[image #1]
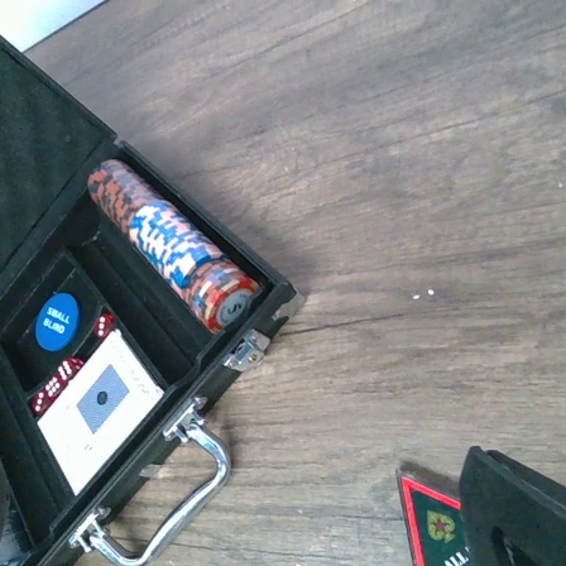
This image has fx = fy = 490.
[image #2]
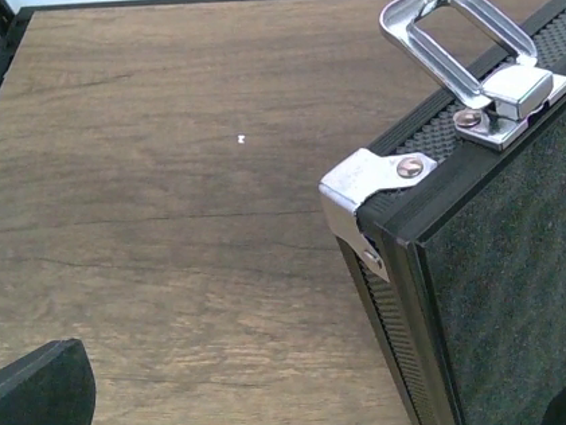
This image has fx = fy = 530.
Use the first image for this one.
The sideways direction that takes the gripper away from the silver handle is right.
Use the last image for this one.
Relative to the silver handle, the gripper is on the left.
